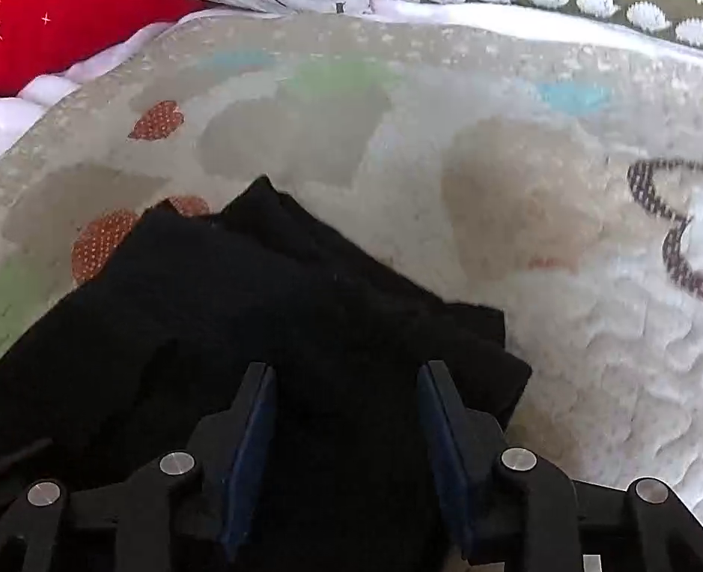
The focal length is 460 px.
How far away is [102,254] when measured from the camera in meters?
0.238

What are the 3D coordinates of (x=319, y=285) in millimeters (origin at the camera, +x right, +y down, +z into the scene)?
(-11, 0, 162)

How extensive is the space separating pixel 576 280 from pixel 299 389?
4.75 inches

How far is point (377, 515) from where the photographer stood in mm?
118

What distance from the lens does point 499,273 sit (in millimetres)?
188

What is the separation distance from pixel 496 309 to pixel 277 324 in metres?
0.083

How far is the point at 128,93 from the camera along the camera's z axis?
1.173 feet

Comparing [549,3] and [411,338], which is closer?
[411,338]

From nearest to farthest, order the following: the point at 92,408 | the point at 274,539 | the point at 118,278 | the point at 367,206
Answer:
the point at 274,539 < the point at 92,408 < the point at 118,278 < the point at 367,206

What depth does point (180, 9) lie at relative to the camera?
1.696 feet

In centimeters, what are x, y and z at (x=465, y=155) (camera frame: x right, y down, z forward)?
(6.2, -7.0, 23.7)

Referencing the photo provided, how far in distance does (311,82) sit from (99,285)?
210mm

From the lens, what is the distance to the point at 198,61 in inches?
14.90

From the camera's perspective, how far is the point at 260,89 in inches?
12.19

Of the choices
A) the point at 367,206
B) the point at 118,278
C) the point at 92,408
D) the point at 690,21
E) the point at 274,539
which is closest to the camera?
the point at 274,539

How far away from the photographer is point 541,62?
305 mm

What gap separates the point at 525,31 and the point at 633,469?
36.2 centimetres

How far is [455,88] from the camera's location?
0.283 meters

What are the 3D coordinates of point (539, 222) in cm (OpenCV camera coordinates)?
(8.7, -2.9, 20.0)

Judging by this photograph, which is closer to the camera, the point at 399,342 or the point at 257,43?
the point at 399,342

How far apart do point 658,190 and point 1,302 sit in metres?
0.381

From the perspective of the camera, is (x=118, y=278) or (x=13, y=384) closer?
(x=13, y=384)

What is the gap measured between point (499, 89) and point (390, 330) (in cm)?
21.4
